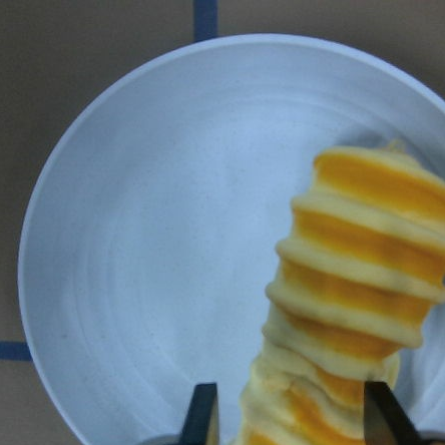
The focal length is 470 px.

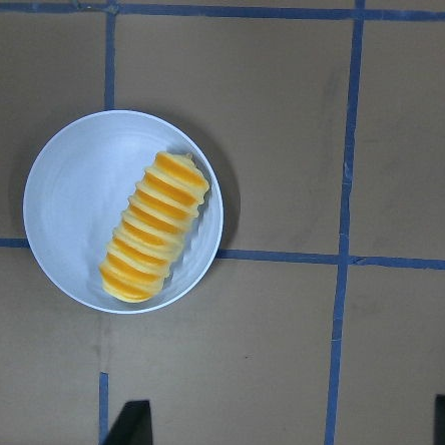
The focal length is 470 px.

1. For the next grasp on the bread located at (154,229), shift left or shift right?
left
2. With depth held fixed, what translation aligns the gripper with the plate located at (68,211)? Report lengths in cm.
left by 20.6 cm and up by 5.2 cm
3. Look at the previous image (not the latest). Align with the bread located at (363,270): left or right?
right
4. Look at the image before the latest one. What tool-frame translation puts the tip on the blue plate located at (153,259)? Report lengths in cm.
left by 5.8 cm, up by 4.3 cm and forward by 5.4 cm
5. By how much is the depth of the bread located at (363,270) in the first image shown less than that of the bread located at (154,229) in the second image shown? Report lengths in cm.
28.7 cm
